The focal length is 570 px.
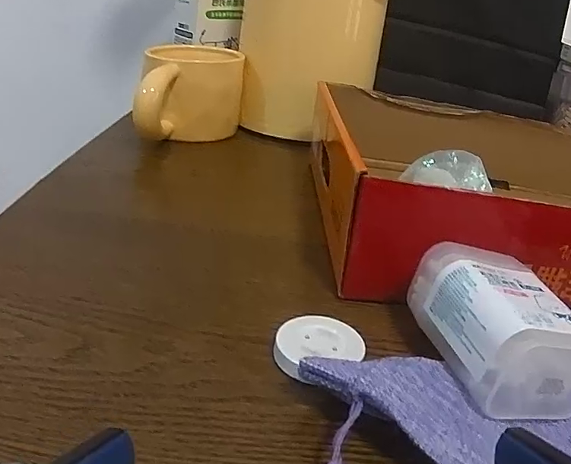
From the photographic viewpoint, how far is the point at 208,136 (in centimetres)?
51.2

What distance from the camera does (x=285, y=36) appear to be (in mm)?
501

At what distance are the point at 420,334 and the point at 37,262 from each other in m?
0.212

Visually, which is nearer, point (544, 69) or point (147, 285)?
point (147, 285)

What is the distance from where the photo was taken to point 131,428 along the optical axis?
202 mm

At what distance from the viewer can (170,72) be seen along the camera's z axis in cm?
46.2

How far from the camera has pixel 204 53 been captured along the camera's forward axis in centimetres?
54.6

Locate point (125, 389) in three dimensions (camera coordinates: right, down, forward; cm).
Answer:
(-6.6, 6.3, 22.1)

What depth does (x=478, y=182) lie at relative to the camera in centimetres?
33.6

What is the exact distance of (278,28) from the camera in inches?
19.70

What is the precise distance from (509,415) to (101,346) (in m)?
0.178

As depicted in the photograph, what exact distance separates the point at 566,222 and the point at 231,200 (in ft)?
0.736

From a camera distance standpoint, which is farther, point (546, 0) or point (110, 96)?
point (110, 96)

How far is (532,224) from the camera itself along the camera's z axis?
276 mm

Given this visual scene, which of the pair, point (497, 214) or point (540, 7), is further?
point (540, 7)

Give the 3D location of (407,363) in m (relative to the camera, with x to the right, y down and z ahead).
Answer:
(0.049, 0.053, 0.223)

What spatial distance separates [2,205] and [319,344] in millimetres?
841

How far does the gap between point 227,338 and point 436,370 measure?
96 mm

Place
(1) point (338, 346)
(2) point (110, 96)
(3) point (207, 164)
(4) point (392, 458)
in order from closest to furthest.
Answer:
1. (4) point (392, 458)
2. (1) point (338, 346)
3. (3) point (207, 164)
4. (2) point (110, 96)

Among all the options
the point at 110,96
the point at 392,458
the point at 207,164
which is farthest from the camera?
the point at 110,96

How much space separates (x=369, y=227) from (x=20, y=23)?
74.2 centimetres

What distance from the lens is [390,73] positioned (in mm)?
643

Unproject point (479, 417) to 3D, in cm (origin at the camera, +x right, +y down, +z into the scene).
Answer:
(7.6, 7.2, 20.6)
